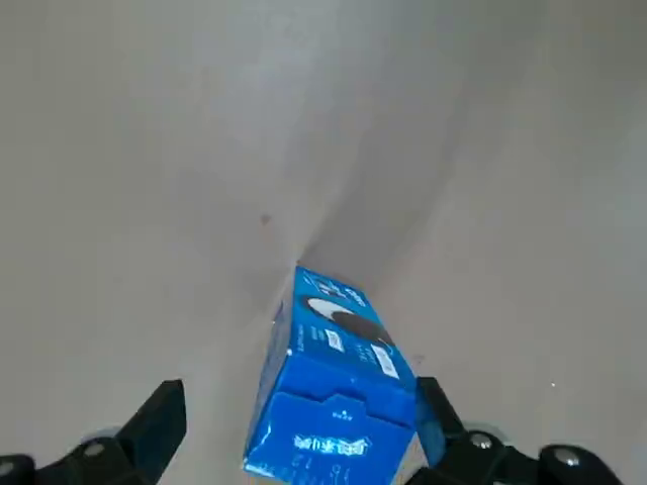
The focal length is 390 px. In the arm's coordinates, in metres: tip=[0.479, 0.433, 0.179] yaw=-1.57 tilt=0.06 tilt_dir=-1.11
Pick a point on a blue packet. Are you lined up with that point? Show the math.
Blue packet: at (333, 379)
Spot straight below the gripper: (303, 381)
Error right in the image ~ 0.012 m
Error up in the image ~ 0.004 m
Image right, in the arm's axes = (cos(yaw), sin(yaw)) = (cos(-1.57), sin(-1.57)) = (0.001, -1.000)
Image up, in the arm's axes = (-sin(yaw), cos(yaw)) = (1.000, 0.001)
Move = error right * image right + error up * image up = 0.012 * (0.001, -1.000) + 0.004 * (1.000, 0.001) = (0.004, -0.012) m
New position = tip + move = (0.479, 0.433) + (0.004, -0.012) = (0.483, 0.421) m
Length of the move = sqrt(0.004**2 + (-0.012)**2) = 0.013 m
Lined up (within 0.02 m)? 0.013 < 0.02, so yes
